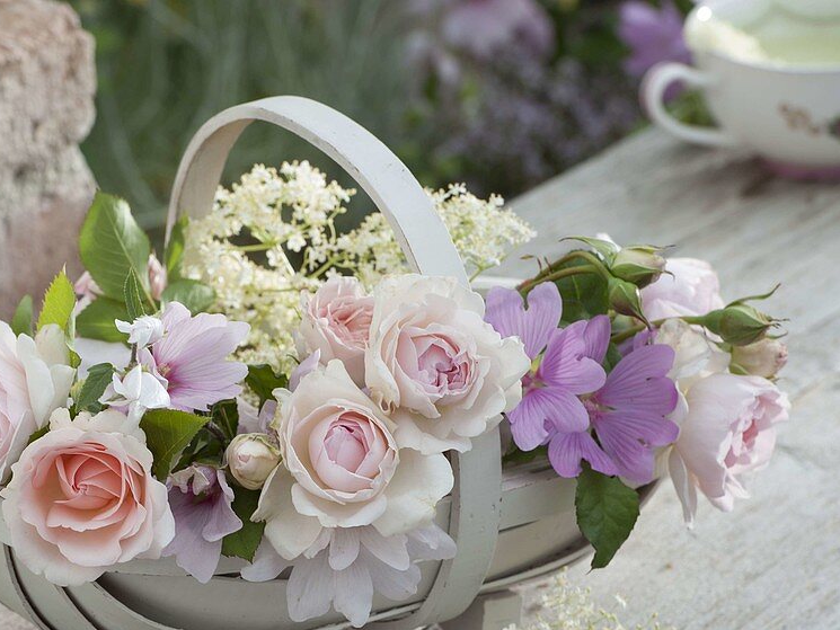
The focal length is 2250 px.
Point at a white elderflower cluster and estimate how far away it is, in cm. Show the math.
Location: (310, 248)
Edges: (183, 268), (523, 221)
Apparent span = √((523 − 183)² + (268 − 221)²) = 343 px
Physical span ≈ 17.3 cm
Depth = focal length × physical span / apparent span = 2250 × 17.3 / 343 = 113.5 cm
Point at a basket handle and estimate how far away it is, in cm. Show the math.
Location: (422, 259)
Edges: (280, 99), (485, 576)
Apparent span = √((485 − 280)² + (576 − 99)²) = 519 px
Physical span ≈ 24.1 cm
Depth = focal length × physical span / apparent span = 2250 × 24.1 / 519 = 104.5 cm
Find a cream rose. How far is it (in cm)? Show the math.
Location: (343, 468)
Edges: (279, 435), (435, 503)
Apparent span = √((435 − 279)² + (503 − 435)²) = 170 px
Physical span ≈ 7.4 cm
Depth = focal length × physical span / apparent span = 2250 × 7.4 / 170 = 97.9 cm
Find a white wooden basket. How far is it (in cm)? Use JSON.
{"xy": [261, 613], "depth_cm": 105.3}
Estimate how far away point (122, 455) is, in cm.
96.1
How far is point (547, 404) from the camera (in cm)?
103.4
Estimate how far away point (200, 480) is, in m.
0.997
